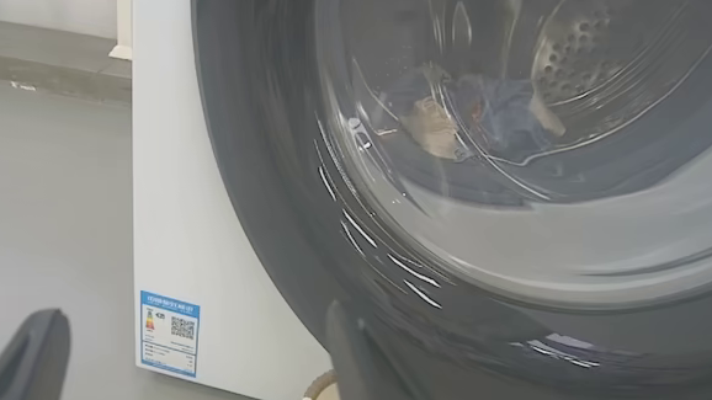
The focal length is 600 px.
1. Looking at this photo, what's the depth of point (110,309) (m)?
0.77
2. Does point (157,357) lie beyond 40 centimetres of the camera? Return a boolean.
true
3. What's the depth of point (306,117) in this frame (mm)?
489
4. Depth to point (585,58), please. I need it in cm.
48
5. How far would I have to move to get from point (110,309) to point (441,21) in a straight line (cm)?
56
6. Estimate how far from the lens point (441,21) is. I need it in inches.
19
